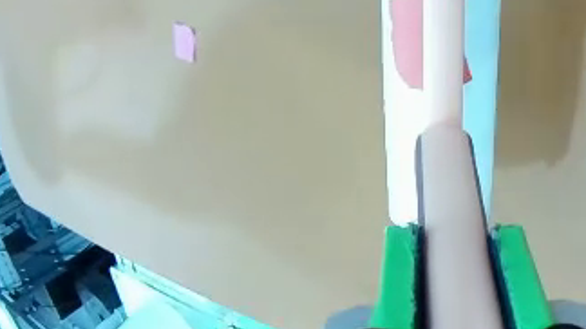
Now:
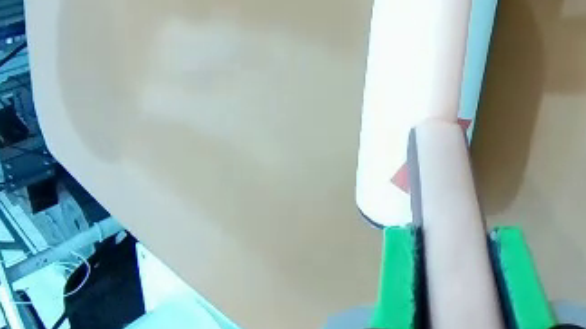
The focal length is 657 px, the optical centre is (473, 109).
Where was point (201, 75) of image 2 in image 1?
[85, 82]
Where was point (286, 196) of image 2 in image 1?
[144, 144]
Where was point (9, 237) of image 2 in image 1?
out of view
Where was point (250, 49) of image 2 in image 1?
[102, 50]
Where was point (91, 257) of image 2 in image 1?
out of view
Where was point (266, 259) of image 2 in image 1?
[151, 202]
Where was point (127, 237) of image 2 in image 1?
hidden
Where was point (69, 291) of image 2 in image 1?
out of view
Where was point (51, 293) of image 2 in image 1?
out of view
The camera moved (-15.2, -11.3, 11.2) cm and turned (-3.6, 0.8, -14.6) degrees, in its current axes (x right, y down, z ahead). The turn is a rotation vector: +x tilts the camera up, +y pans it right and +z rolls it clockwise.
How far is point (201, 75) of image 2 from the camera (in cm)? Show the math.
In image 1: (85, 82)
Lens distortion: too large to triangulate
Estimated depth: about 35.8 cm
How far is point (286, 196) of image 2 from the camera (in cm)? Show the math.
In image 1: (144, 144)
Lens distortion: too large to triangulate
Estimated depth: about 34.1 cm
